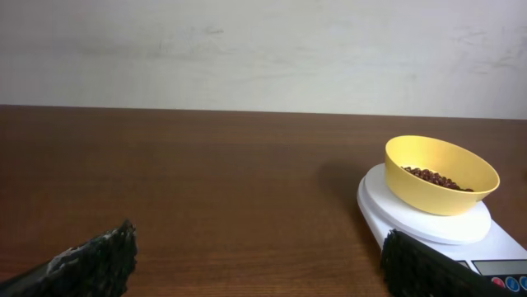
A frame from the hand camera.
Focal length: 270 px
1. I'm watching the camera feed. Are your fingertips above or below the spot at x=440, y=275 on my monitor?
above
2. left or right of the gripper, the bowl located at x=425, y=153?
right
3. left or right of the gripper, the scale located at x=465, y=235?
right
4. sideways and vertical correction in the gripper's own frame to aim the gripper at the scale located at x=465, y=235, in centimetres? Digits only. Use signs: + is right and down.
[21.7, 13.6]
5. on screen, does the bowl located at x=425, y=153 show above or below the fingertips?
above
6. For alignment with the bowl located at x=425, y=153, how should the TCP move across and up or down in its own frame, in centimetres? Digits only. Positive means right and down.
[22.1, 9.3]
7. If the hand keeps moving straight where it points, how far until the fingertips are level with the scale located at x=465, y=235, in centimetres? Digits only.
14.5
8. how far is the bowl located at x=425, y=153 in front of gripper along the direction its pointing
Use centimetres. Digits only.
25.5
